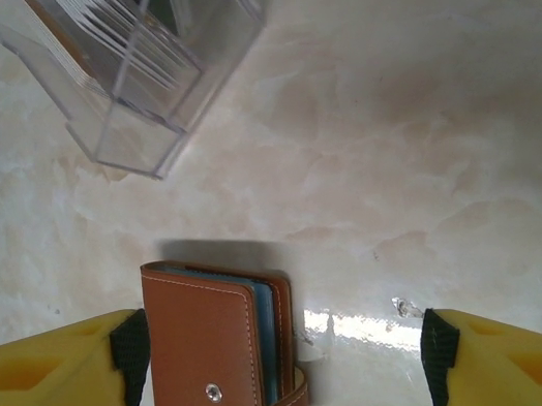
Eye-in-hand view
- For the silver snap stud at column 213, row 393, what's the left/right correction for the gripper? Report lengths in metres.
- Estimate: 0.032 metres to the left.
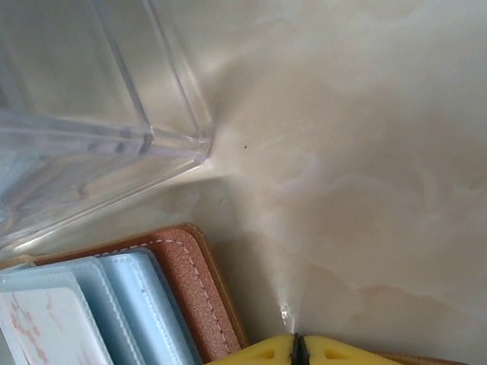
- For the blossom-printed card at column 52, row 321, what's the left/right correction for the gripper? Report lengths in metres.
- Estimate: 0.064 metres to the left.
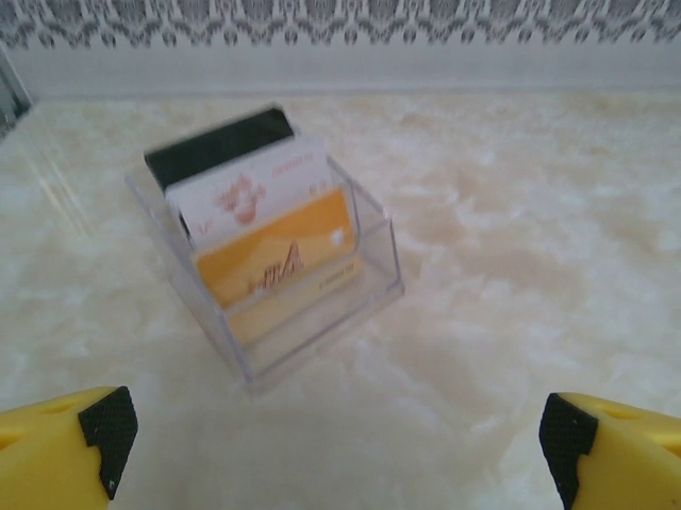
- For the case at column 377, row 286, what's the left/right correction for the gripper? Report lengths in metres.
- Estimate: 0.024 metres to the right.
